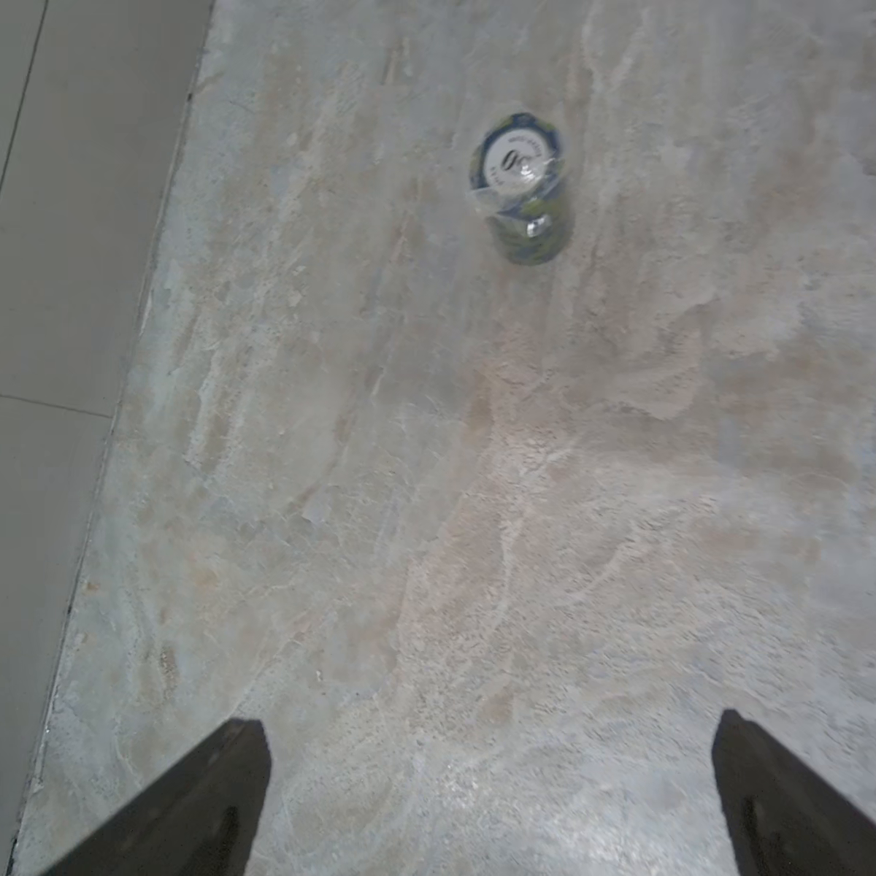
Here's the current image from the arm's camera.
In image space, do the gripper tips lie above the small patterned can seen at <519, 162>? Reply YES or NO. NO
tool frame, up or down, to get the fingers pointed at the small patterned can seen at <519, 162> up
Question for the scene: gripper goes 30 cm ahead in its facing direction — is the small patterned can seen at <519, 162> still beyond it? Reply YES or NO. NO
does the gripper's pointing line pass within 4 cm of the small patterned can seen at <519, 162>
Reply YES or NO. NO
